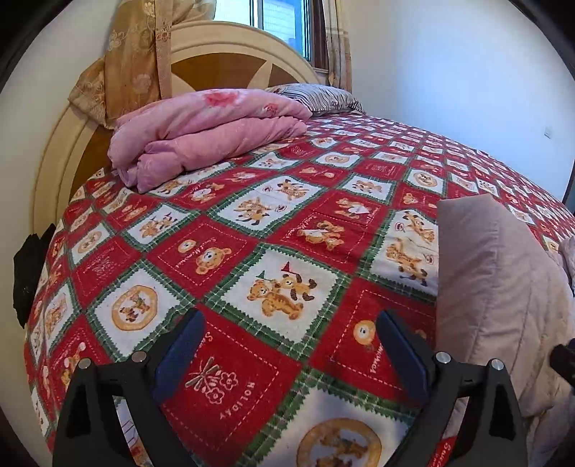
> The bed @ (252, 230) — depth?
approximately 0.241 meters
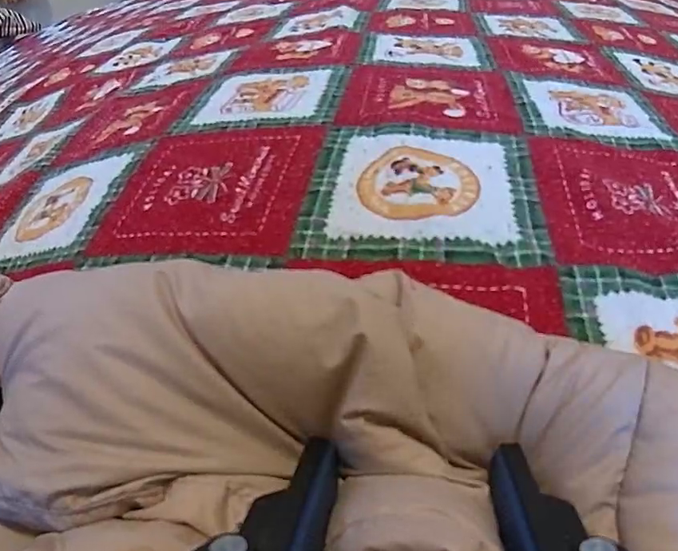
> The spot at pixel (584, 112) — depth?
approximately 0.237 meters
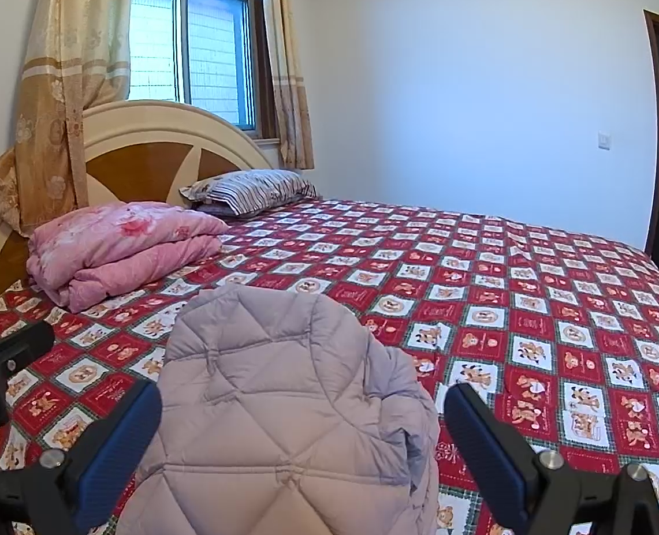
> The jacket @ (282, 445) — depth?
approximately 0.237 meters
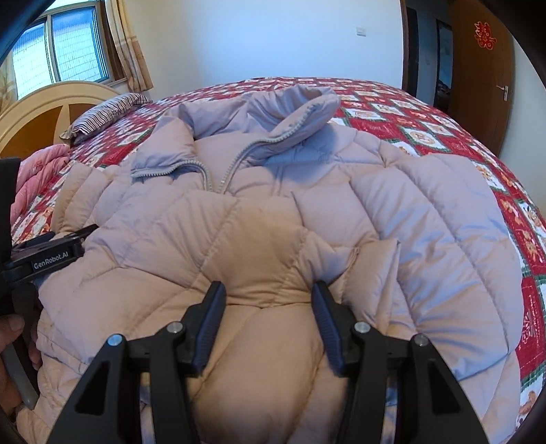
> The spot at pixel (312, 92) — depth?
approximately 0.210 meters
